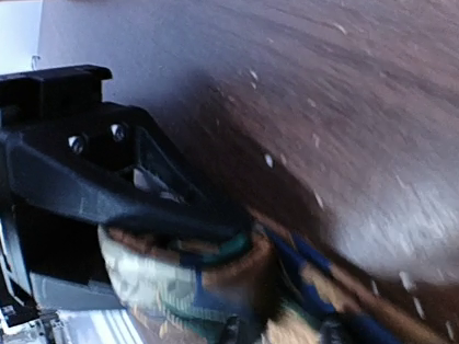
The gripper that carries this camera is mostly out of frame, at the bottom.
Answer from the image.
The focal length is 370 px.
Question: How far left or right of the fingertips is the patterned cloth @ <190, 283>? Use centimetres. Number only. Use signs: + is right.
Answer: -2.4

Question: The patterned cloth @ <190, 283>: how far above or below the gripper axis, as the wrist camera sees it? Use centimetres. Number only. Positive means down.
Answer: -1.5

